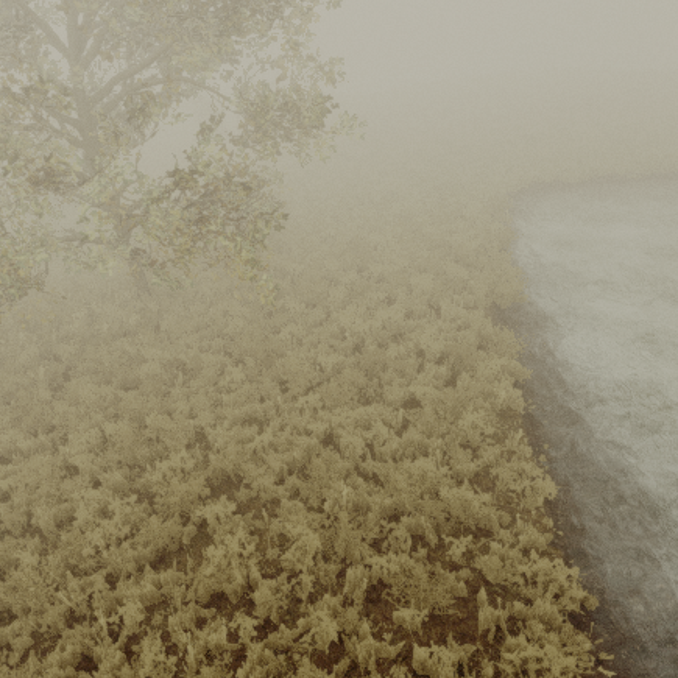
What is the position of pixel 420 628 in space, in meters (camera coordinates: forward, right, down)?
(6.14, 0.85, 3.17)

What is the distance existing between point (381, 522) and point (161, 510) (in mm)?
3275

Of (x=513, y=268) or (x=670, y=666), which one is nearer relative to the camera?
(x=670, y=666)

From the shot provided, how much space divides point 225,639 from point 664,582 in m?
5.20

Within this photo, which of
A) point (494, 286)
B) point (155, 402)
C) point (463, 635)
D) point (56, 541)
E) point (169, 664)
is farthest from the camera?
point (494, 286)

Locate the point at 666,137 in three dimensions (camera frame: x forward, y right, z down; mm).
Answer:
(22445, 14133, -8908)

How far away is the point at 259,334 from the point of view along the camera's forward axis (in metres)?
10.9

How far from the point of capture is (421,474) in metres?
7.53

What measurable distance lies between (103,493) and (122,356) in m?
3.59

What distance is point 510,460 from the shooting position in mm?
8252

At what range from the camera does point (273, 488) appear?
773 cm

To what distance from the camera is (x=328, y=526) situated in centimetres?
684

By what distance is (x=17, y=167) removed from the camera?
8.03 m

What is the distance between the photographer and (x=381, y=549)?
714 centimetres

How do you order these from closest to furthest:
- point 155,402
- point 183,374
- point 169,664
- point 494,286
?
point 169,664 → point 155,402 → point 183,374 → point 494,286

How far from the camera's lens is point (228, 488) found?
814 centimetres

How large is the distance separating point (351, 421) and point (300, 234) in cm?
862

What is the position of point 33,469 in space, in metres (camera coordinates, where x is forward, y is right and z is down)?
(8.39, -5.27, 2.22)

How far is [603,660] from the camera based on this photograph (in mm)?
6000

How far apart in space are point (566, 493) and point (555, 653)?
9.42ft

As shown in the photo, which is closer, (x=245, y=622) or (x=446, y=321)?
(x=245, y=622)

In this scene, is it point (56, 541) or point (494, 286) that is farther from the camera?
point (494, 286)
